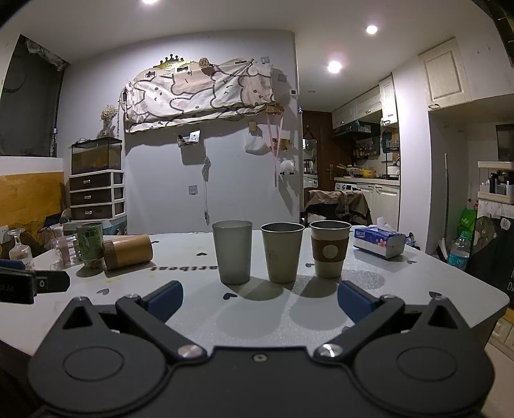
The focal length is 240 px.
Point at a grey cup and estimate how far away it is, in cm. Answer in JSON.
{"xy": [233, 235], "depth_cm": 41.1}
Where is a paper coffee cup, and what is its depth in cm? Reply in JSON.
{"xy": [329, 235], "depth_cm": 42.2}
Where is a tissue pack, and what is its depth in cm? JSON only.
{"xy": [386, 244], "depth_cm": 50.8}
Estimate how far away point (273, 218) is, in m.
1.470
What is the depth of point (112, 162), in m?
1.177
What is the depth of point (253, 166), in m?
1.402
